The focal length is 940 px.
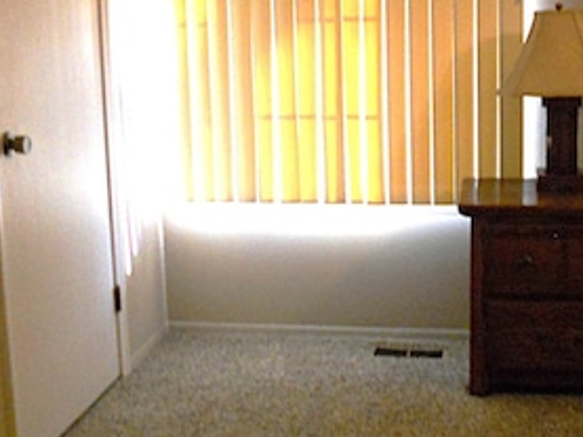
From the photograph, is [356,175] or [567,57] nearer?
[567,57]

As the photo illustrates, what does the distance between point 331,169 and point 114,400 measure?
3.72ft

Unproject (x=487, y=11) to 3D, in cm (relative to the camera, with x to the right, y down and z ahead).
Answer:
(71, -75, 332)

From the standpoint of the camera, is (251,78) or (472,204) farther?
(251,78)

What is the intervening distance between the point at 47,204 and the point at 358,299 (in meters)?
1.36

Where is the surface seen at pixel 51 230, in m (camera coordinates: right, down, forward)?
(-0.70, 0.03, 2.86)

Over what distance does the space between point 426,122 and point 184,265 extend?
113 centimetres

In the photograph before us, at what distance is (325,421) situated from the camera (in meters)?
2.99

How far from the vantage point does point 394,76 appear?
3443 millimetres

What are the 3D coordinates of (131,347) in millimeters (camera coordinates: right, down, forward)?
(-571, 462, 3500)

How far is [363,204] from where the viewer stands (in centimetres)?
360

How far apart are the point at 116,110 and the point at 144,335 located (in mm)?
875

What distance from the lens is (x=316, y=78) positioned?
11.5ft

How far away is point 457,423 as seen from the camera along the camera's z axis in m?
2.94

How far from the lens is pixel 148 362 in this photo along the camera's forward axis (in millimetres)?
3549

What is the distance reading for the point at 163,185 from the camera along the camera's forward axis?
3747 millimetres

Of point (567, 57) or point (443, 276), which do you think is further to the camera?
point (443, 276)

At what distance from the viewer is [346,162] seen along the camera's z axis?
11.7ft

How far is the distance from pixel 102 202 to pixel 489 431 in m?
1.45

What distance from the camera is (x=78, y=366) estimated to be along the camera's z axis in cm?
309

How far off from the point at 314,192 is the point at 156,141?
65cm
